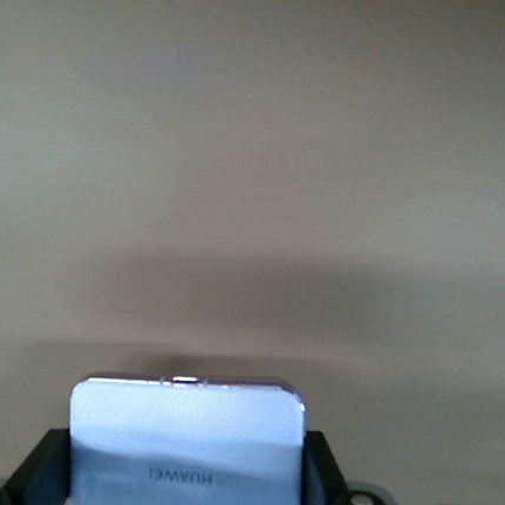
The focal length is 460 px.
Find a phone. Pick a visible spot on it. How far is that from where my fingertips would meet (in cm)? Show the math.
Where the fingertips would meet: at (189, 448), depth ~ 16.4 cm
Phone: at (186, 463), depth ~ 13.9 cm
Forward = object depth - fingertip depth = 13.9 - 16.4 = -2.5 cm
Right of the fingertips ~ 0.1 cm
Down from the fingertips ~ -0.4 cm
Total distance = sqrt(forward**2 + right**2 + down**2) = sqrt((-2.5)**2 + 0.1**2 + (-0.4)**2) = 2.5 cm
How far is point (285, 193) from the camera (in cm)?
19.6
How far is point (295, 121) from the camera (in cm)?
19.3
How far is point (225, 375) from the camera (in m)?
0.204
